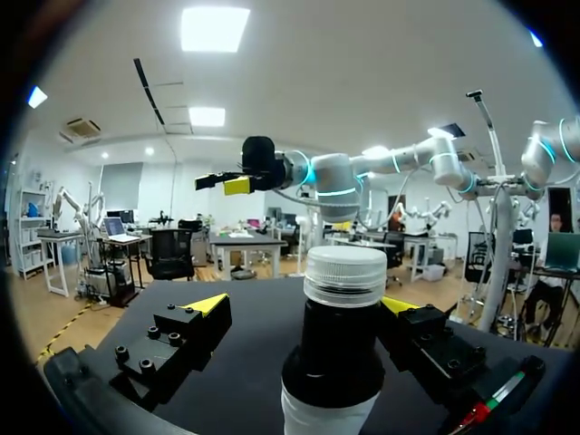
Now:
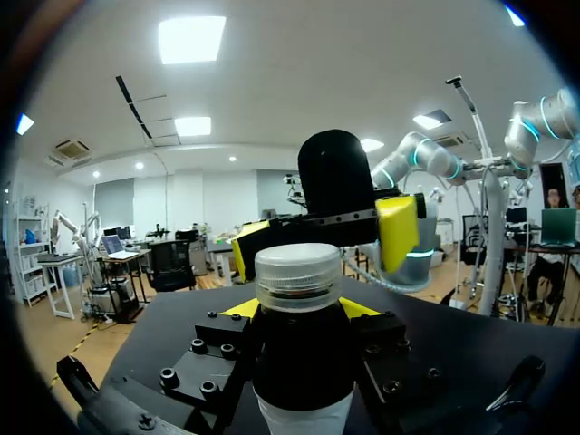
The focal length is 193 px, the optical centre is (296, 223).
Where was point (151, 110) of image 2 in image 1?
[166, 96]
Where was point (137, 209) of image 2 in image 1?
[142, 194]
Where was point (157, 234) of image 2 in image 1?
[160, 221]
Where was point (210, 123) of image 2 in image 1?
[224, 115]
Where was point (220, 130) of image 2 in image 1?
[233, 124]
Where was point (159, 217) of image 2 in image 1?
[164, 204]
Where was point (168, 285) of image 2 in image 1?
[165, 272]
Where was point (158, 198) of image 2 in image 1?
[164, 185]
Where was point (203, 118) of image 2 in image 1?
[217, 109]
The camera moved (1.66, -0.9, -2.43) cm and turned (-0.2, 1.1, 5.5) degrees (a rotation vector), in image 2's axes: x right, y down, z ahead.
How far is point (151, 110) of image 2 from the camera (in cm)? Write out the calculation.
Same point in image 1: (166, 96)
Lens distortion: too large to triangulate
Depth ≈ 150.6 cm
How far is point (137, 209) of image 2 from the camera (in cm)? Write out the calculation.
Same point in image 1: (142, 194)
Lens distortion: too large to triangulate
Depth ≈ 332.4 cm
